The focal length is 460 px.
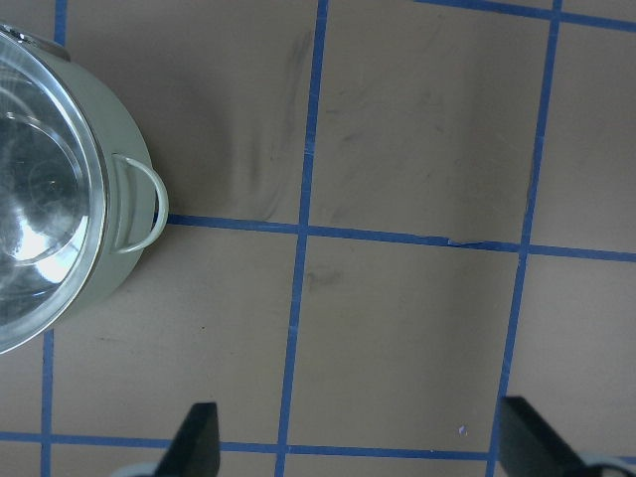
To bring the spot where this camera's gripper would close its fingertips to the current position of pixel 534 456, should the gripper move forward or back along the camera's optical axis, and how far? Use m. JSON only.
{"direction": "back", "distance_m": 0.038}

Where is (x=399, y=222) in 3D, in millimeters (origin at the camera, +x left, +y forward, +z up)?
(-79, 477, 14)

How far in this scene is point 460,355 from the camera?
50.1 centimetres

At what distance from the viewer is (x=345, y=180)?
0.47 m

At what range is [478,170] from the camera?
1.567 ft

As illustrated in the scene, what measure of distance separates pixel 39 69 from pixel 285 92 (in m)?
0.21

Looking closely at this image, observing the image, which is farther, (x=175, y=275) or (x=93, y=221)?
(x=175, y=275)

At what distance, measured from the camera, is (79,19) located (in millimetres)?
427

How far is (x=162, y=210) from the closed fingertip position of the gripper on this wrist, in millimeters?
235

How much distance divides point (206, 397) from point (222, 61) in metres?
0.34

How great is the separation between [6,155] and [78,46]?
12.2 centimetres

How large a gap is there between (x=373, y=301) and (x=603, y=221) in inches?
10.47

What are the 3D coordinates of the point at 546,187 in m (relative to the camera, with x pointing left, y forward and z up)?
(-0.235, 0.486, 0.051)

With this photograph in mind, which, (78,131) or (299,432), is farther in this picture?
(299,432)

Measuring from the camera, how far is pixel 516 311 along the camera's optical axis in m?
0.50

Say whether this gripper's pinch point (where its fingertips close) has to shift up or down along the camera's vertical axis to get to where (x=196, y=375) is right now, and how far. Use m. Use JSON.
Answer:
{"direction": "down", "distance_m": 0.085}

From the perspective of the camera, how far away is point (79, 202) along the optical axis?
406mm

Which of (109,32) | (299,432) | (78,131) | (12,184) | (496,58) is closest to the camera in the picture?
(78,131)

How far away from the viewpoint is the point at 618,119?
0.48 m

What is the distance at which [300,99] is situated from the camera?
0.45 m

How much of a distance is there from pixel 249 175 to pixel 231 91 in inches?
3.24

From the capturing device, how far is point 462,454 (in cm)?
51.6

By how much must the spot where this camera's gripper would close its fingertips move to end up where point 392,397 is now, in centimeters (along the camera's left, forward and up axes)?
(-6.3, 34.1, -11.7)

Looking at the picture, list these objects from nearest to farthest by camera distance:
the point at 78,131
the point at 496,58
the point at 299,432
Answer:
the point at 78,131 < the point at 496,58 < the point at 299,432

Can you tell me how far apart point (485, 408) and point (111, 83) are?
1.691 ft

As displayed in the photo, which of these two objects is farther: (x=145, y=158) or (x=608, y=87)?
(x=608, y=87)

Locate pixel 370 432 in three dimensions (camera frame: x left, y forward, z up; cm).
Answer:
(-5.0, 50.3, -21.6)
